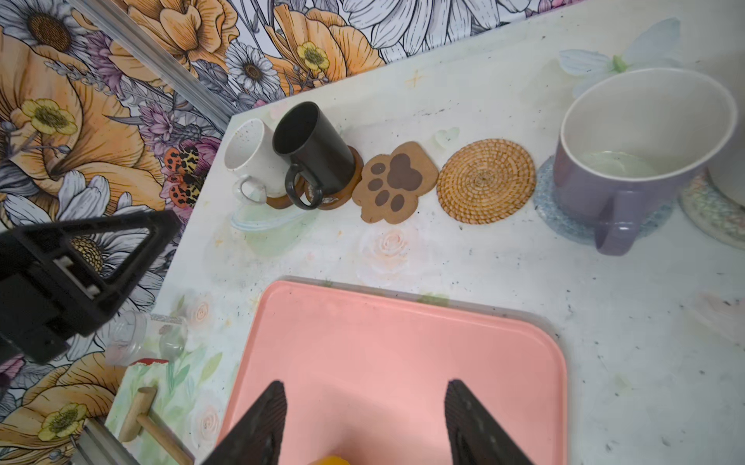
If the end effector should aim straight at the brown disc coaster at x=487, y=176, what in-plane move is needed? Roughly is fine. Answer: right: 6 inches; up: 1 inch
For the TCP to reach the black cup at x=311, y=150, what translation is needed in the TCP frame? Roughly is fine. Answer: left: 3 inches; up: 2 inches; forward: 11 inches
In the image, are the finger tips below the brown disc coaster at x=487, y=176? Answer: yes
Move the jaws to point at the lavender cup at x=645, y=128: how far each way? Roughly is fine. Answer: right: 9 inches; up: 3 inches
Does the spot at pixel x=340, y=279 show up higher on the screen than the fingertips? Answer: yes
